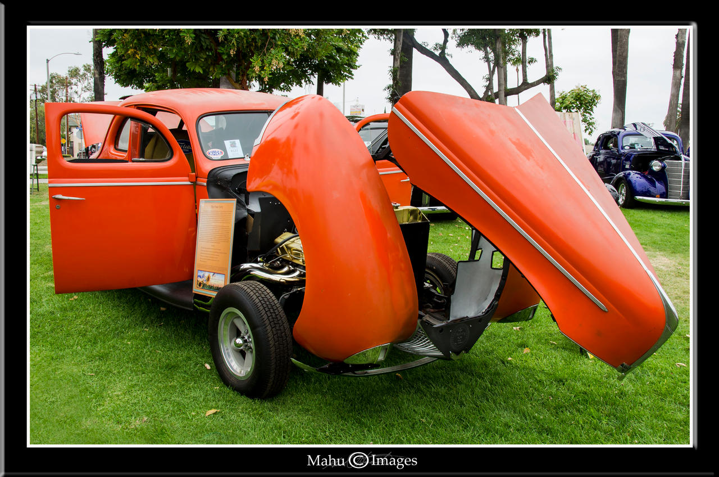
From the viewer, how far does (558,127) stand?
2963 millimetres

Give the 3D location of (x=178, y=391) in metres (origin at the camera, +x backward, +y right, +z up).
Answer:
(-3.41, -1.27, -1.07)

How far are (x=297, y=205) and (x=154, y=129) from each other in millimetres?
2618

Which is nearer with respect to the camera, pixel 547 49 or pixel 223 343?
pixel 223 343

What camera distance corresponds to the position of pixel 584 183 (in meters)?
2.63

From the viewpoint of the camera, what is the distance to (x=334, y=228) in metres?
2.65

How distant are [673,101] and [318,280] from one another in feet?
74.1

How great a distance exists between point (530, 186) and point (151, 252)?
314cm

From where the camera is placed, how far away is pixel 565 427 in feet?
9.95

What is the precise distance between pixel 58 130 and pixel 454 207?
306 centimetres

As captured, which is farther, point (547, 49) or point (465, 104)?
point (547, 49)

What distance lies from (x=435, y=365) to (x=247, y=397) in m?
1.46

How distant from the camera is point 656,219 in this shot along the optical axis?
10258 millimetres

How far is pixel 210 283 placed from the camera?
387cm

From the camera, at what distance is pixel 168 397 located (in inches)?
131

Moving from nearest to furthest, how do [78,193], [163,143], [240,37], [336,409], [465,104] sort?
[465,104] → [336,409] → [78,193] → [163,143] → [240,37]

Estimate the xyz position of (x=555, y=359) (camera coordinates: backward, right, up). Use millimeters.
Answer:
(-3967, 1596, -987)

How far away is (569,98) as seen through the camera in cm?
2192

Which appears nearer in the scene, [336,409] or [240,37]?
[336,409]

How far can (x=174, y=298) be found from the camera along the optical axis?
4.19m

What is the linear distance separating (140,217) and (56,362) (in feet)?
4.24

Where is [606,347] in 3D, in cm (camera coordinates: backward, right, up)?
(-232, 118, -52)

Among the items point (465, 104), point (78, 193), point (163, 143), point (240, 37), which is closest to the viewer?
point (465, 104)
